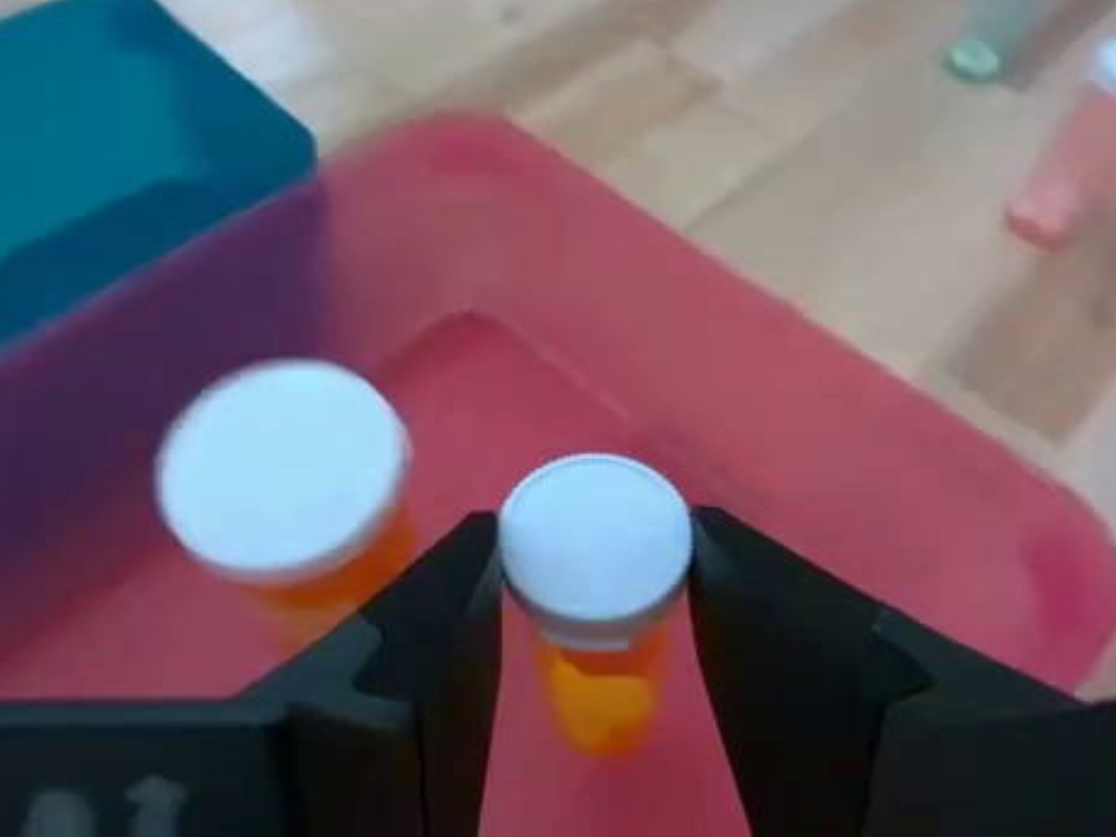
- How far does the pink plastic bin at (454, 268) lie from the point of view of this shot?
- The pink plastic bin at (454, 268) sits about 24.4 cm away.
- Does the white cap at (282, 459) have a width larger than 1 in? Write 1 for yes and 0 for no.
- 1
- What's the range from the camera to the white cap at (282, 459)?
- 14.4 cm from the camera.
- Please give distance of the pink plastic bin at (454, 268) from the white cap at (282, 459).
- Just about 11.5 cm.
